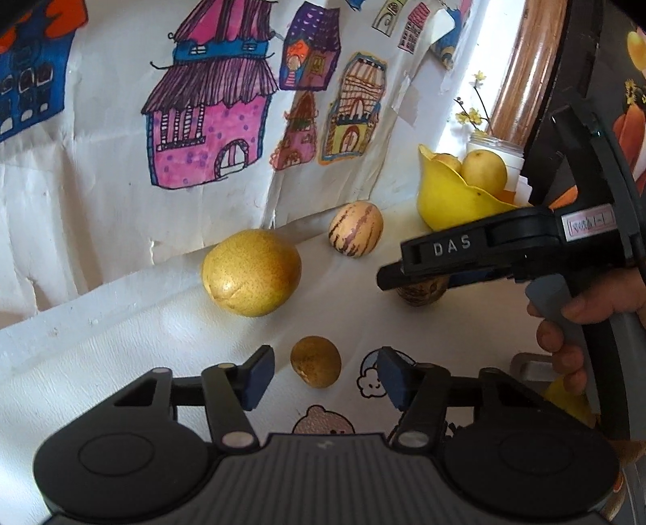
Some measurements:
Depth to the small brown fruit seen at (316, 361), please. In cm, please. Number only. 15.1
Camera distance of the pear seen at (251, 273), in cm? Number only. 16.1
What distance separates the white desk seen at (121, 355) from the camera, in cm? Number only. 13.3
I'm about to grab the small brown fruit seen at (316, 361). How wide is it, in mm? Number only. 25
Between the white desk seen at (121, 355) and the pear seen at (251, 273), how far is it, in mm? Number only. 89
